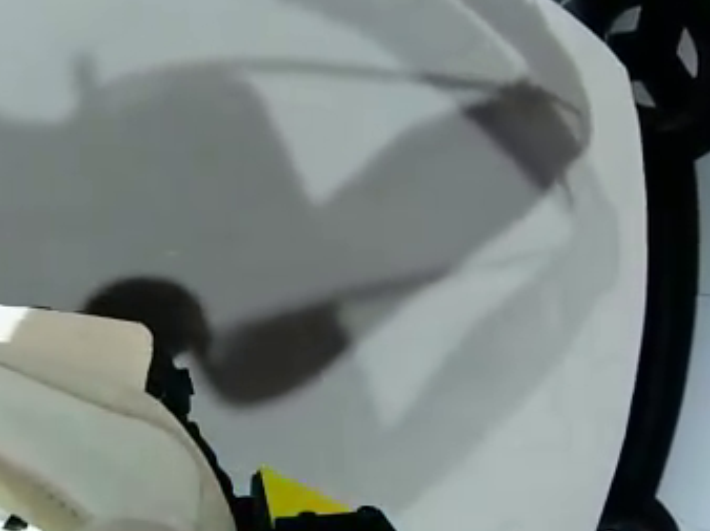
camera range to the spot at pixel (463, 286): 33.4 cm.
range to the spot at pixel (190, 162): 22.6 cm.
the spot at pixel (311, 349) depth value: 26.6 cm.
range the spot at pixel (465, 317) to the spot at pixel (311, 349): 13.2 cm.
